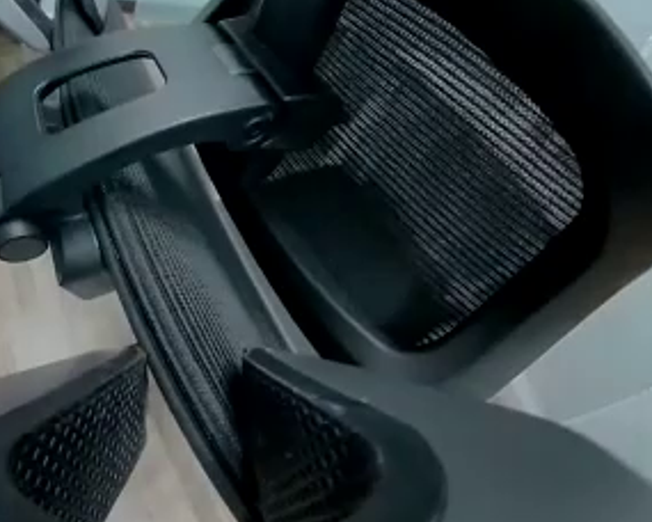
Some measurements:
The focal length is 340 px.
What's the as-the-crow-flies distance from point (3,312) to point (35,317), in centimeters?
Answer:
About 8.4 centimetres
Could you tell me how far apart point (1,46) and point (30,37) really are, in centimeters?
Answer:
About 155.7 centimetres
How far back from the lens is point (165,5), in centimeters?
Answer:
About 151.0 centimetres
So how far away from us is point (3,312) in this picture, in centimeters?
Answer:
About 61.6 centimetres
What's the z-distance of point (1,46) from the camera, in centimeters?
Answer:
About 82.2 centimetres
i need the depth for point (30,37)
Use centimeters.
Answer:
About 11.6 centimetres
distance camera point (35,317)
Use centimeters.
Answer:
About 66.7 centimetres
